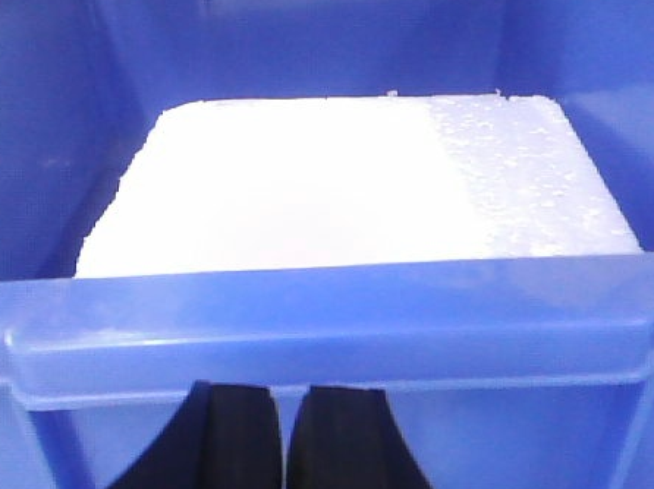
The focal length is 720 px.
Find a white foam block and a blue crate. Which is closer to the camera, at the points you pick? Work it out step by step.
White foam block: pixel (248, 183), depth ≈ 37.5 cm
Blue crate: pixel (571, 393), depth ≈ 16.9 cm
Comparison: 16.9 < 37.5
Closer: blue crate
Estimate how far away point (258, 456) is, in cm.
9.6
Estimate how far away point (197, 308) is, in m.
0.15
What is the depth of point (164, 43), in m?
0.57
